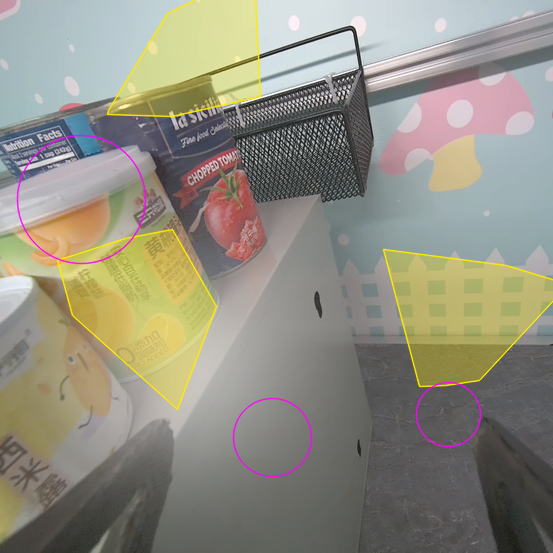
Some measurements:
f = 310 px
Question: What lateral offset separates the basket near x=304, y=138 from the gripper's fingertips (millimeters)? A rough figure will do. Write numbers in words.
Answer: Left by fourteen millimetres

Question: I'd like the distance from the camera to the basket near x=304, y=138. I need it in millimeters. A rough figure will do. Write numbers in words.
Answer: Two hundred ninety-two millimetres

